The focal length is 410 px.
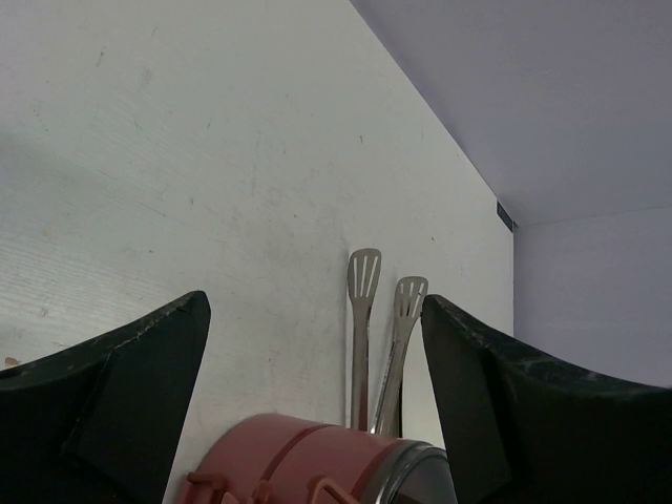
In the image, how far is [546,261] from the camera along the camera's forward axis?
926 mm

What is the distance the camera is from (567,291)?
34.59 inches

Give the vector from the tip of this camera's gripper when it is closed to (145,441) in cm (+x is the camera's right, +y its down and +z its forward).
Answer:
(-4.0, 2.9, -4.9)

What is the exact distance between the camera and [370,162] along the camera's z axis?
518mm

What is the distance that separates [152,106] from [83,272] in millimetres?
132

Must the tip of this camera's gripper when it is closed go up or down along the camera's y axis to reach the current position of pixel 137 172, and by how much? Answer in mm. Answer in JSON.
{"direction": "up", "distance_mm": 75}

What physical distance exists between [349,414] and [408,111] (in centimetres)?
43.4

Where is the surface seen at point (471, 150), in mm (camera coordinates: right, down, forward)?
(267, -196, 764)

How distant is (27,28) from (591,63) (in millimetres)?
631

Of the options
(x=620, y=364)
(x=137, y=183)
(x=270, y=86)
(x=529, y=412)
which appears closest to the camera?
(x=529, y=412)

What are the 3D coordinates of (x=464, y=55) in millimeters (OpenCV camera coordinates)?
(192, -283, 576)

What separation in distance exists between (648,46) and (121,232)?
64.2cm

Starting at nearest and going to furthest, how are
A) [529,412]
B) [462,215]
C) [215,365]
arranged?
1. [529,412]
2. [215,365]
3. [462,215]

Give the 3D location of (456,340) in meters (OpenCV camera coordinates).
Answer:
(0.033, 0.022, 0.107)

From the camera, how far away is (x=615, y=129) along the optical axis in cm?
65.3

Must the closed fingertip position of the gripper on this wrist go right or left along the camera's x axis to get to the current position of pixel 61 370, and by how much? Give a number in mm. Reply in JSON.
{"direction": "left", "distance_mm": 46}

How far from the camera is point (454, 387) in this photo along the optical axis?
0.109 metres

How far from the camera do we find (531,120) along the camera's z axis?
66.7cm

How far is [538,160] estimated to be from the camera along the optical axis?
75.8 centimetres

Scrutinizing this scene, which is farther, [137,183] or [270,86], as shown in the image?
[270,86]

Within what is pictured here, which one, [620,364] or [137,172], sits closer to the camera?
[137,172]

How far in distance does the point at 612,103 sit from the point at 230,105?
1.885 feet

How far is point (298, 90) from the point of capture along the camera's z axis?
16.93 inches

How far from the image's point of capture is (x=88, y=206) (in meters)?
0.261

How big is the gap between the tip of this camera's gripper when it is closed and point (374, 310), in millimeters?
351

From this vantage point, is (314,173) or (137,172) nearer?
(137,172)

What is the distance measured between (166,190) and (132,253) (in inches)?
2.14
